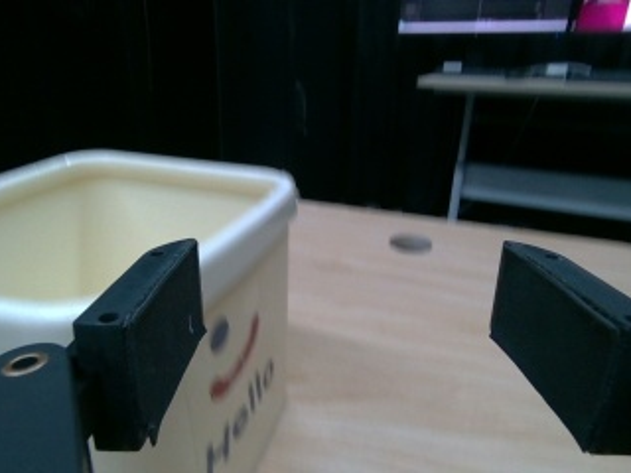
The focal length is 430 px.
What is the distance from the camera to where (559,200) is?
1.711 metres

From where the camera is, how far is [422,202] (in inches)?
81.29

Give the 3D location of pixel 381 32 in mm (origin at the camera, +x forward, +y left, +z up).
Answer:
(1973, -305, 942)

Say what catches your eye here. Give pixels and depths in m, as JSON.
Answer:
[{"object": "tub", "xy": [249, 326], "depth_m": 0.198}]

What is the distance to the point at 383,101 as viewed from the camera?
2073 mm

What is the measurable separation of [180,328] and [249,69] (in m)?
1.596

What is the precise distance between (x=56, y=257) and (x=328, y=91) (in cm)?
178.9

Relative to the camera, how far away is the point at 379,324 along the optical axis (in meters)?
0.357

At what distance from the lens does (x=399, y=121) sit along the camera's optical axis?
6.705ft

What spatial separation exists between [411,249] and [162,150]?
1.353 meters

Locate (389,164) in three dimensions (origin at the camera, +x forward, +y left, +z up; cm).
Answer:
(218.3, -37.5, 36.6)

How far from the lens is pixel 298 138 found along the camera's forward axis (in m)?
1.678

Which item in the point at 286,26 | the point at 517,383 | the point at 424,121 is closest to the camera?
the point at 517,383

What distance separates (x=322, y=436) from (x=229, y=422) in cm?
8.6

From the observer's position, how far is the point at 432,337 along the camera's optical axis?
341 millimetres

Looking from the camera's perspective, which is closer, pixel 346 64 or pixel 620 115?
pixel 620 115

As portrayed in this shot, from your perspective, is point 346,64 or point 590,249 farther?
point 346,64

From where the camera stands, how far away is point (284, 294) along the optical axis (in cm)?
24.0
